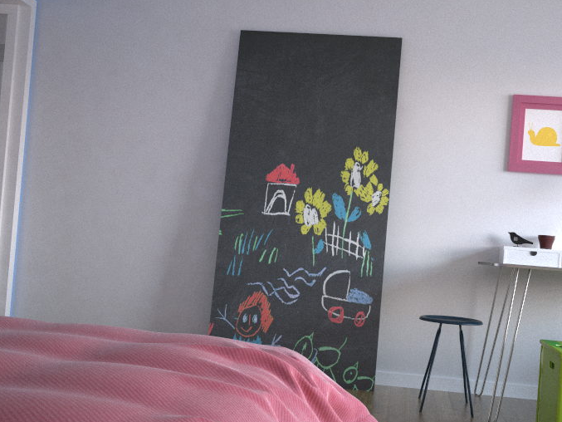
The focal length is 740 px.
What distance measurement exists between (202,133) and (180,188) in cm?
36

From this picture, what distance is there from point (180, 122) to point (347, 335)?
5.31 ft

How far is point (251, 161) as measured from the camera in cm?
429

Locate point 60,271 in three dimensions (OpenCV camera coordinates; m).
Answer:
(-1.33, 0.37, 4.56)

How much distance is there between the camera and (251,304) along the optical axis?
4.15 metres

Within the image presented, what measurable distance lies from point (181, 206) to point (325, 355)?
1248 millimetres

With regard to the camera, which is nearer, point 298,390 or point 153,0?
point 298,390

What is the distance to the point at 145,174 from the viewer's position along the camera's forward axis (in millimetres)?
4509

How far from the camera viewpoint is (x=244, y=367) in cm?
188

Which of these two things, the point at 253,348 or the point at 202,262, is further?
the point at 202,262

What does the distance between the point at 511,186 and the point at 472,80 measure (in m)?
0.65

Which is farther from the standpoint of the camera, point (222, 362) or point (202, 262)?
point (202, 262)

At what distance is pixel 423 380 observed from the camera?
12.6 ft

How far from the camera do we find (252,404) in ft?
5.21

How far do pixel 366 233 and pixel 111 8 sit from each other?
6.84ft

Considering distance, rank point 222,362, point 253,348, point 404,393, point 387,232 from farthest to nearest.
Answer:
1. point 387,232
2. point 404,393
3. point 253,348
4. point 222,362

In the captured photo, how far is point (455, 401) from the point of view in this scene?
12.6 feet

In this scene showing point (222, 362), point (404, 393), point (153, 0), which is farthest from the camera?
point (153, 0)

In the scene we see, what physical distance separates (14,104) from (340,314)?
2.34m

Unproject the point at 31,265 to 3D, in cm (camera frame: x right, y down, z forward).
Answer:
(-151, 33, 460)

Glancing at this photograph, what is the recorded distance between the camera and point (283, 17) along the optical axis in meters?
4.42

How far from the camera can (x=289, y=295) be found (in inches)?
163

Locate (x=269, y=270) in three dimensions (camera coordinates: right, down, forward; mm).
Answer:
(-64, 337, 4170)
